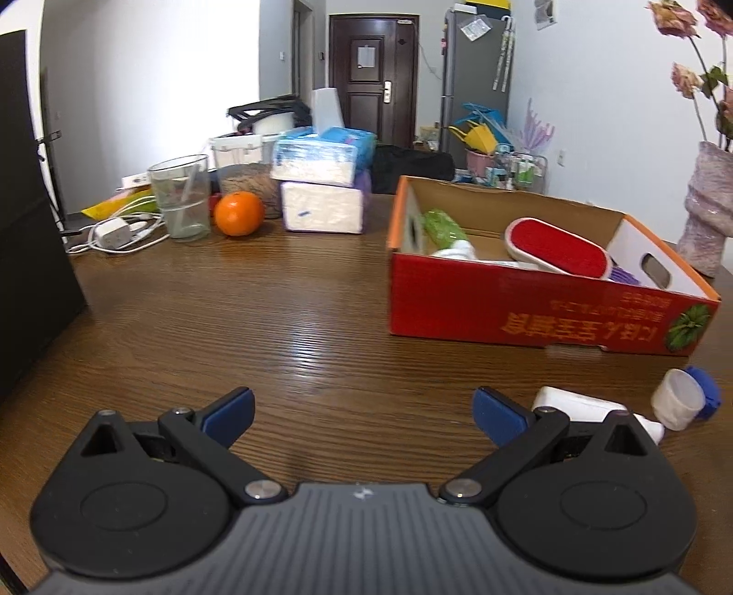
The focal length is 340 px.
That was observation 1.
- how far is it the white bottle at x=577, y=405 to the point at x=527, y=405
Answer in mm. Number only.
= 42
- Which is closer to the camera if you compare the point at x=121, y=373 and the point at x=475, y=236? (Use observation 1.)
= point at x=121, y=373
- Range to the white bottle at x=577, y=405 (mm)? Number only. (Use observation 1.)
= 167
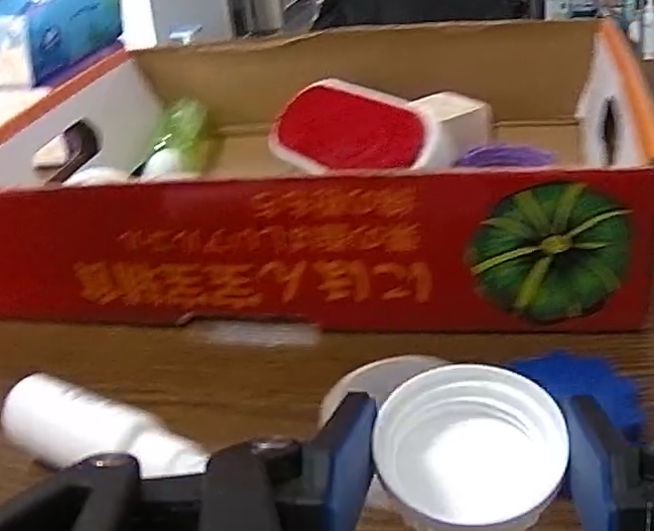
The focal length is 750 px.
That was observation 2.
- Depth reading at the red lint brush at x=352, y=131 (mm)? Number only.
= 389
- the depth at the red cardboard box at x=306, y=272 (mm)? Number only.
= 287
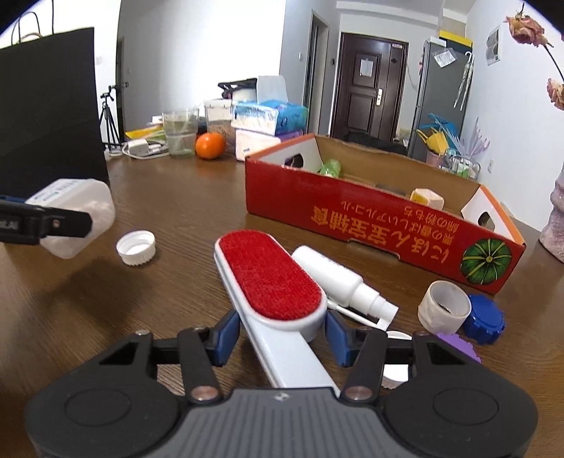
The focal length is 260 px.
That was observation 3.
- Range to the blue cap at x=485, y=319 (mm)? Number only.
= 175
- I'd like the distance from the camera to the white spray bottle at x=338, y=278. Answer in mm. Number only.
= 197
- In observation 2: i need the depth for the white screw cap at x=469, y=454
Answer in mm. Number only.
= 131
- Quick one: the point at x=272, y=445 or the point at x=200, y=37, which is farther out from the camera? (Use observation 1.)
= point at x=200, y=37
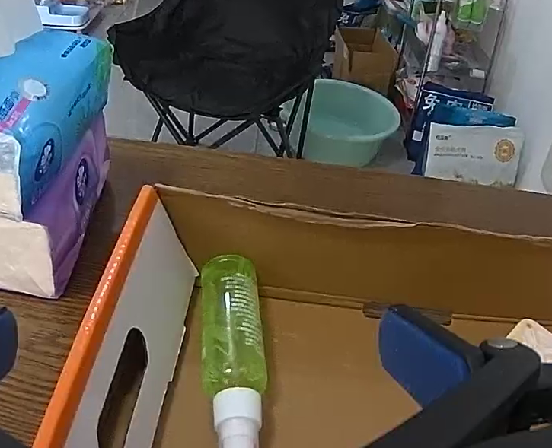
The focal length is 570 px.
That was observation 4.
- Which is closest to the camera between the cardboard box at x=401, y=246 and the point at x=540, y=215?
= cardboard box at x=401, y=246
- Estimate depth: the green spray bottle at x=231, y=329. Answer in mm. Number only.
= 283
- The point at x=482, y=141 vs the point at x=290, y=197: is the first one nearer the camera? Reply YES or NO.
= NO
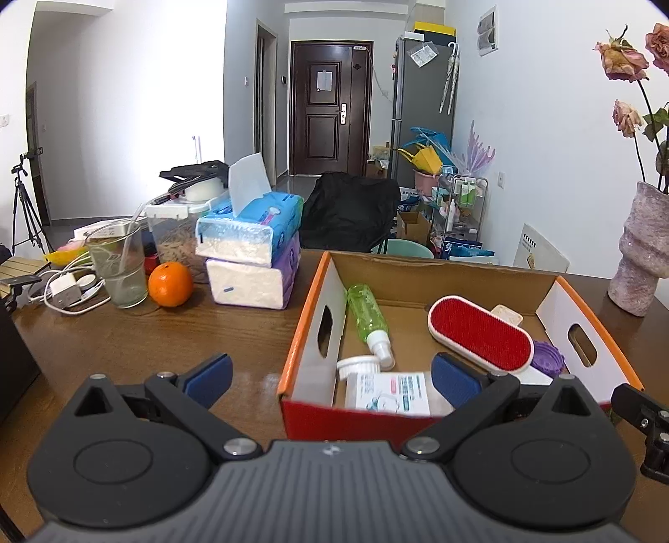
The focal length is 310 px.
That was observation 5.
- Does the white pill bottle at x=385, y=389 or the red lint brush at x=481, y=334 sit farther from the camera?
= red lint brush
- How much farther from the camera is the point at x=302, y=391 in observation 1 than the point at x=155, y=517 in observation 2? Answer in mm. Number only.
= 120
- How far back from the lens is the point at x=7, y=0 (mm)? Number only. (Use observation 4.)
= 284
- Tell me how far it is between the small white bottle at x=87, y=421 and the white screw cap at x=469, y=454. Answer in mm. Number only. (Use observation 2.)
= 147
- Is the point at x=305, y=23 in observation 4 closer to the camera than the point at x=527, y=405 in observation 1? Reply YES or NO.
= NO
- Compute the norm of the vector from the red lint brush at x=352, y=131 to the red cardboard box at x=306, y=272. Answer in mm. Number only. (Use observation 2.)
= 127
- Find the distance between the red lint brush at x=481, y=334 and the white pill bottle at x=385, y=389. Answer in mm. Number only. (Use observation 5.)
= 139
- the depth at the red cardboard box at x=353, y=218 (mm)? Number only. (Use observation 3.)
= 263
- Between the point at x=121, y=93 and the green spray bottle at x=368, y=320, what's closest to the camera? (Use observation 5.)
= green spray bottle at x=368, y=320
